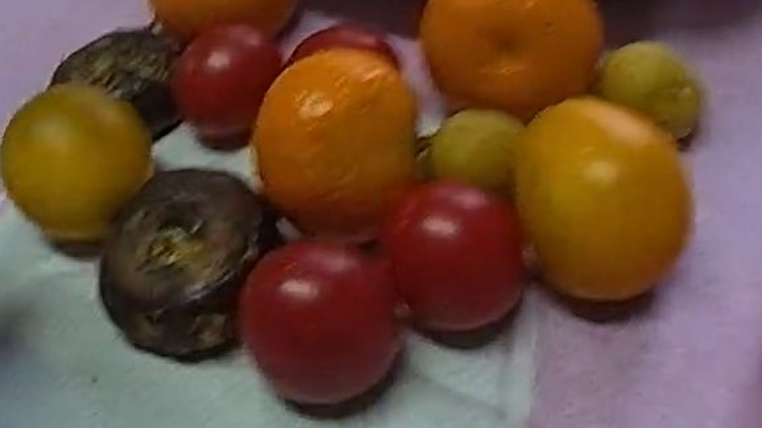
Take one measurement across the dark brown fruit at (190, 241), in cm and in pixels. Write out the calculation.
Physical span ≈ 4.1 cm
Endpoints: (145, 350), (219, 173)
Span in pixels = √((219 - 145)² + (350 - 173)²) = 192 px
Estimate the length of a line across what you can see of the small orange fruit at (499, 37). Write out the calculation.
Physical span ≈ 4.5 cm
Endpoints: (420, 37), (602, 37)
Span in pixels = 602 - 420 = 182 px
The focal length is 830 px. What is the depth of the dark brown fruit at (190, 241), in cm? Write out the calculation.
Distance from the camera = focal length × physical span / span in pixels = 830 × 4.1 / 192 = 17.7 cm
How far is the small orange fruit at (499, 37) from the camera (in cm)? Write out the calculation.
Distance from the camera = focal length × physical span / span in pixels = 830 × 4.5 / 182 = 20.5 cm
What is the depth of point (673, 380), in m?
0.162
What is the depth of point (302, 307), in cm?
14.7
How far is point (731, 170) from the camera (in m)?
0.199
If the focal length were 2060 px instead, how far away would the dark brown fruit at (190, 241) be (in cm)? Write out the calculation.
Distance from the camera = focal length × physical span / span in pixels = 2060 × 4.1 / 192 = 44.0 cm
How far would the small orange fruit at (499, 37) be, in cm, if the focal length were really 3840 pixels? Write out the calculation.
Distance from the camera = focal length × physical span / span in pixels = 3840 × 4.5 / 182 = 94.9 cm
